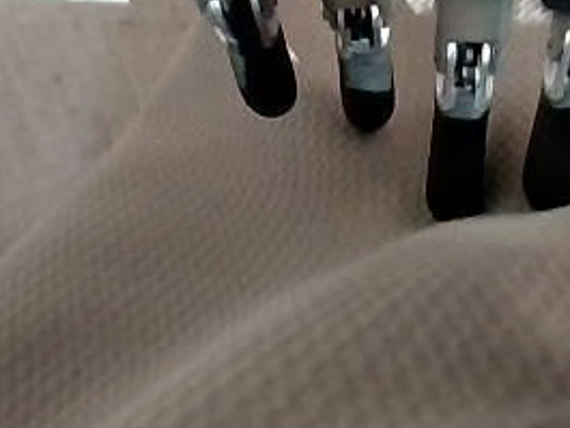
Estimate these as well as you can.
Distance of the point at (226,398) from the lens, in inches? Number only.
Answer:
3.8
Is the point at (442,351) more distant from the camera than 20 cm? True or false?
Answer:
false
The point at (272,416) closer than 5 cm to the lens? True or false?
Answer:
false
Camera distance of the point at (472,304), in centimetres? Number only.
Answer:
10.1
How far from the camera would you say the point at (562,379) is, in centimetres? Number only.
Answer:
8.7
